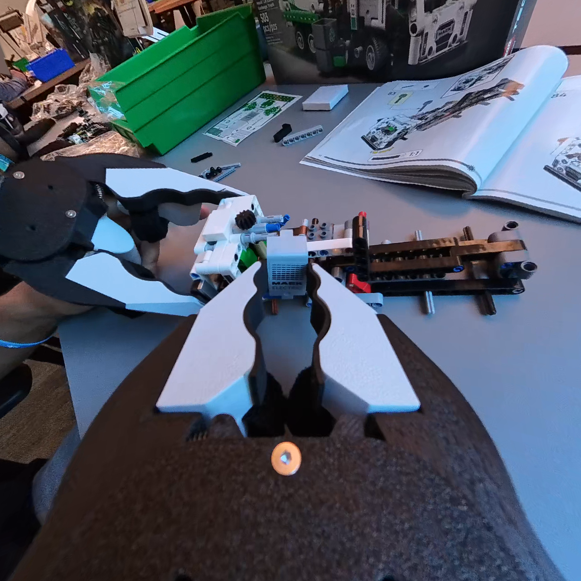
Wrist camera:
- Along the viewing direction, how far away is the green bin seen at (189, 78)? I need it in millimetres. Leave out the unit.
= 403
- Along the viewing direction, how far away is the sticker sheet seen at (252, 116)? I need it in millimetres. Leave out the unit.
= 416
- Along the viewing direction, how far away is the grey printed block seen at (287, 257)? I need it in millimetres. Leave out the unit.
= 141
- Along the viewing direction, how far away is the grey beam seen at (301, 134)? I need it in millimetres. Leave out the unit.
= 323
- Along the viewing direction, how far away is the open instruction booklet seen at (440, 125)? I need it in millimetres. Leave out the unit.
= 227
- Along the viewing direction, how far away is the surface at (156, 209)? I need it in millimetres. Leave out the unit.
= 197
